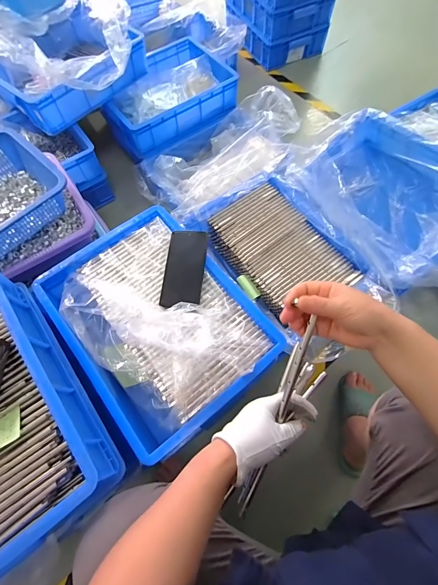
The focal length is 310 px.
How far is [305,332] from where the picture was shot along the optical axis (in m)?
0.36

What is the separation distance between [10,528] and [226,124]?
1.17 metres

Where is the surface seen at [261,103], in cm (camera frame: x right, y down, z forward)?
(13.2, -59.0, 95.5)

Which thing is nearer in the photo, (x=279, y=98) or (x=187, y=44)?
(x=279, y=98)

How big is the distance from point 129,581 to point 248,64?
170.4 centimetres

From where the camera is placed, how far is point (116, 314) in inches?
21.41

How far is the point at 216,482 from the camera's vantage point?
0.32 m

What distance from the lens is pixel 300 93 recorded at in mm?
1248

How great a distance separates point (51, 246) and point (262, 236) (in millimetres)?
501

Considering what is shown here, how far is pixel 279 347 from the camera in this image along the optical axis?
528mm

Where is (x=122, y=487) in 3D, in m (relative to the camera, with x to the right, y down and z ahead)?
(-0.169, 0.342, 0.537)

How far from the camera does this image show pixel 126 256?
0.62 meters

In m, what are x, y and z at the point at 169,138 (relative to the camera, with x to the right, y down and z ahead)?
(-0.163, -0.506, 1.004)

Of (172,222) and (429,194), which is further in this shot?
(429,194)

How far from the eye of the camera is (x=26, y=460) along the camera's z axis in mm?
401

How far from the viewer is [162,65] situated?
3.606 feet

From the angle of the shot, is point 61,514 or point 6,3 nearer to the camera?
point 61,514

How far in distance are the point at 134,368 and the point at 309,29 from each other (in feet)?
5.07

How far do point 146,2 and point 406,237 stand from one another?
1463mm

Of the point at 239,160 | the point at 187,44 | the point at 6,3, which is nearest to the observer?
the point at 239,160

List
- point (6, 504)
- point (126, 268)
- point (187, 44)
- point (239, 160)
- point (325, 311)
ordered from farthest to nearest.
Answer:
point (187, 44)
point (239, 160)
point (126, 268)
point (6, 504)
point (325, 311)

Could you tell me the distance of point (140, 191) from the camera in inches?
40.00

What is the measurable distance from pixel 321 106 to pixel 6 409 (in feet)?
4.66
